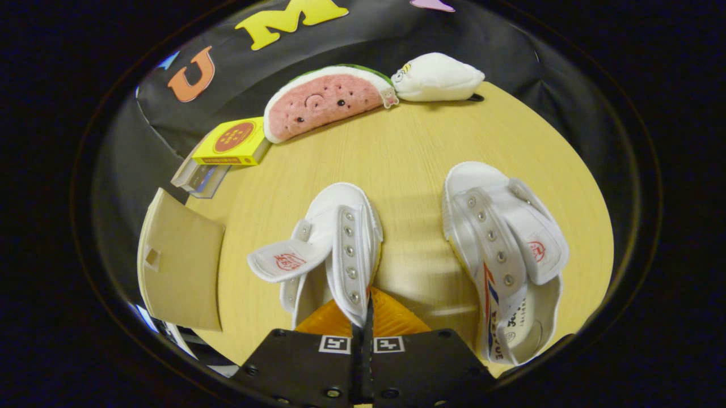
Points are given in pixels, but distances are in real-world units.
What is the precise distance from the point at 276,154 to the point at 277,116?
108 mm

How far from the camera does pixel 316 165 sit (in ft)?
0.99

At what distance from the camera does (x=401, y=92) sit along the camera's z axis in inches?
12.06

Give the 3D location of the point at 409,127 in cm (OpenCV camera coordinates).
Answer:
(7.5, -16.5, 29.4)

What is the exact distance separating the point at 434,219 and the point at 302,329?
16.6cm

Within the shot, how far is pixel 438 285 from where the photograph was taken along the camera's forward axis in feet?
0.47

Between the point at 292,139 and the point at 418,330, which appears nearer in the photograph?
the point at 418,330

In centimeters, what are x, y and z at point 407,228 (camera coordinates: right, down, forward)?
(4.1, 2.6, 18.7)

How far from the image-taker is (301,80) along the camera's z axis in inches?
10.31

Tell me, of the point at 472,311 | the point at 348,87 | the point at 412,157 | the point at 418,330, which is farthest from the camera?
the point at 348,87

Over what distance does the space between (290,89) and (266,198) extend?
259 mm

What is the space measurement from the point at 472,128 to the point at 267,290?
42.7 cm

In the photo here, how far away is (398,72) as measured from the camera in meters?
0.29

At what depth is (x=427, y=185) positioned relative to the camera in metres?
0.21

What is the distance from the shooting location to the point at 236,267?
0.751 feet

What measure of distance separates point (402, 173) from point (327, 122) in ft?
0.78

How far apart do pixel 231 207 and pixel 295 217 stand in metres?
0.22

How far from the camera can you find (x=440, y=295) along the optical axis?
0.449ft

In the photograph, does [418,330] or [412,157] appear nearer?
[418,330]

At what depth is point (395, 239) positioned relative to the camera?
0.18 metres

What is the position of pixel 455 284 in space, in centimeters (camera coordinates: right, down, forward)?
(7.9, 8.1, 13.9)

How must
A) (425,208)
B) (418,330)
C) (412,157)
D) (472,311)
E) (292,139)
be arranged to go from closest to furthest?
(418,330)
(472,311)
(425,208)
(412,157)
(292,139)

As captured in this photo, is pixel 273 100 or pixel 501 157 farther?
pixel 273 100
